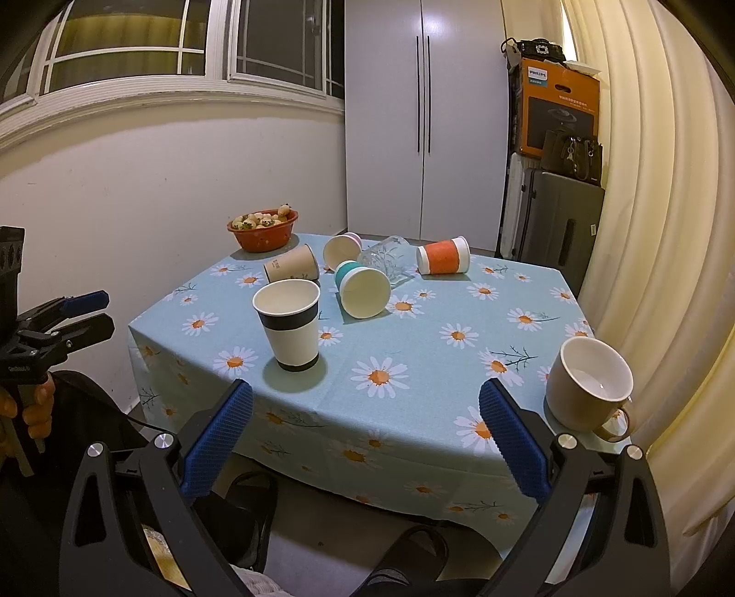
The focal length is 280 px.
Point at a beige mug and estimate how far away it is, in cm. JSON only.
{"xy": [590, 380], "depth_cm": 25.6}
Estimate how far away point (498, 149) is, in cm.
132.0
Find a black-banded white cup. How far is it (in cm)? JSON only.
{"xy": [281, 322], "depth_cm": 27.6}
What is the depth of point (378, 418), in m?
0.268
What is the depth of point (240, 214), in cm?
99.8
